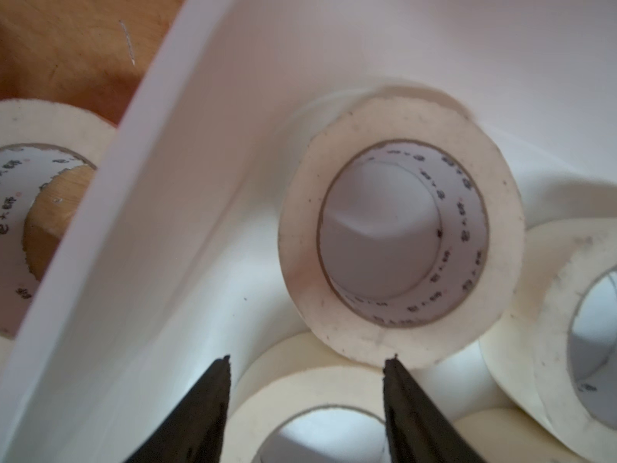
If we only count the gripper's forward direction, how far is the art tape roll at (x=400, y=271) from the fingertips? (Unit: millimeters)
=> 63 mm along the approach axis.
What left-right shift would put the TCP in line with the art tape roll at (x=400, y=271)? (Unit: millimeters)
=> Best guess: 58 mm to the right.
